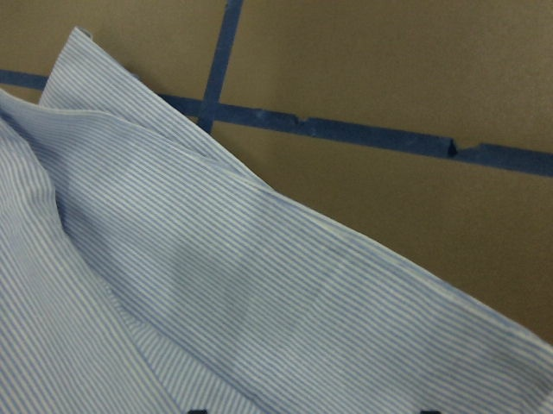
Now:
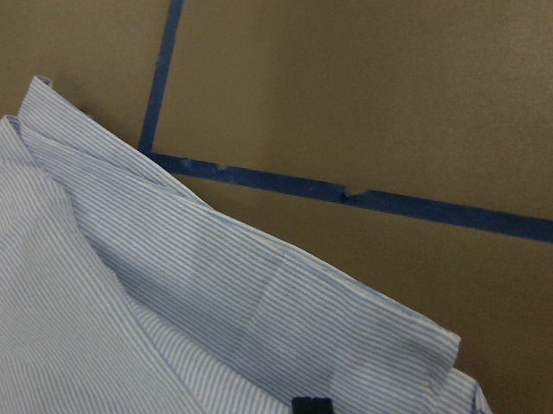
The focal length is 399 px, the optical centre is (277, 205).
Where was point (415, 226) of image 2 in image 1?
[540, 185]
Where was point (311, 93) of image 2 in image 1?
[411, 35]
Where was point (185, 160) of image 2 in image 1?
[258, 112]
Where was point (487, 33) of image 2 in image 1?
out of view
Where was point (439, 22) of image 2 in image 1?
out of view
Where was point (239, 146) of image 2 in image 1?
[323, 95]
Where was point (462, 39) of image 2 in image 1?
out of view
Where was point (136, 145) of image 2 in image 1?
[200, 97]
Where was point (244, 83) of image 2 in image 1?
[331, 25]
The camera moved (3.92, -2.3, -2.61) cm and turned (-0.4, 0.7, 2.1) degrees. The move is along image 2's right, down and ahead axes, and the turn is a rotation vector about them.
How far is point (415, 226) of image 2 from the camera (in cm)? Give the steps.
In image 1: (540, 185)
Lens distortion: small
With the camera's turn undone = (540, 185) rotated by (0.4, -0.7, -2.1) degrees = (532, 173)
Parallax in x = 532 - 415 = 117 px
Pixels from centre = 532 - 277 = 255 px
Depth = (focal length * move right - pixels from centre * move ahead) / parallax = (399 * 3.92 - 255 * (-2.61)) / 117 = (1564.08 - (-665.55)) / 117 = 2229.63 / 117 = 19.1 cm
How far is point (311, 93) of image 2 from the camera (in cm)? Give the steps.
In image 1: (411, 35)
Lens distortion: small
With the camera's turn undone = (411, 35) rotated by (0.4, -0.7, -2.1) degrees = (400, 28)
Parallax in x = 400 - 311 = 89 px
Pixels from centre = 400 - 277 = 123 px
Depth = (focal length * move right - pixels from centre * move ahead) / parallax = (399 * 3.92 - 123 * (-2.61)) / 89 = (1564.08 - (-321.03)) / 89 = 1885.11 / 89 = 21.2 cm
